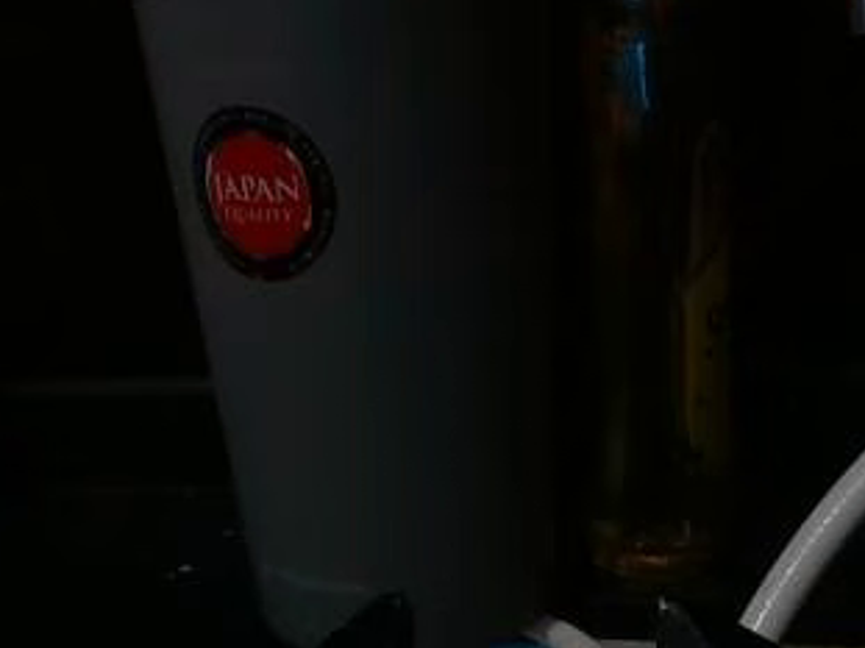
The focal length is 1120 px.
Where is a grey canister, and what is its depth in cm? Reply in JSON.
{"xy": [343, 37], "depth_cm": 29.6}
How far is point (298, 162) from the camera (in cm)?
30.6
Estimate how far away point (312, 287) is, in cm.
32.1
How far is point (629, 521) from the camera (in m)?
0.407
